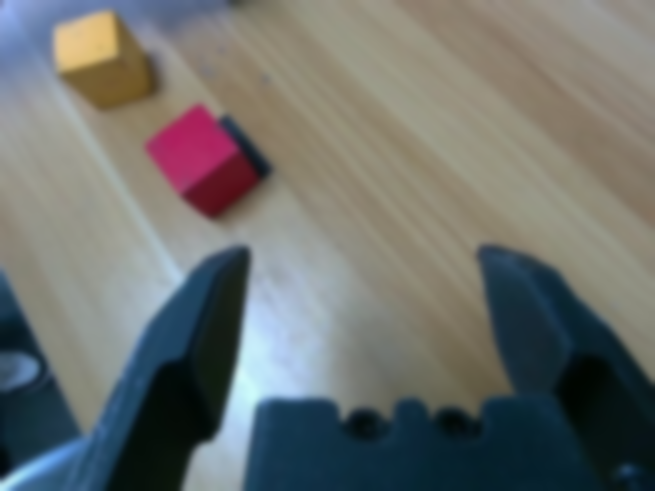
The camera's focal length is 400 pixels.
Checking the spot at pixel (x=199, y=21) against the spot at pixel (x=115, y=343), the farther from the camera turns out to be the spot at pixel (x=199, y=21).
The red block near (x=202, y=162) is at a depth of 21.0 centimeters.
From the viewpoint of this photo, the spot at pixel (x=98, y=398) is 21.7 centimeters away.
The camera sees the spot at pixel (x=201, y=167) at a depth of 21.0 centimeters.
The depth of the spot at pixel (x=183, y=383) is 8.0 centimeters.
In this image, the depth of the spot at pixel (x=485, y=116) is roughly 24.3 centimeters.
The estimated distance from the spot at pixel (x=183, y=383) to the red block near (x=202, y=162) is 15.2 centimeters.
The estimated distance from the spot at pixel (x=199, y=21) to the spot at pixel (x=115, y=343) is 22.8 centimeters.
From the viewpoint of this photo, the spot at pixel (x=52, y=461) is 35.1 centimeters away.
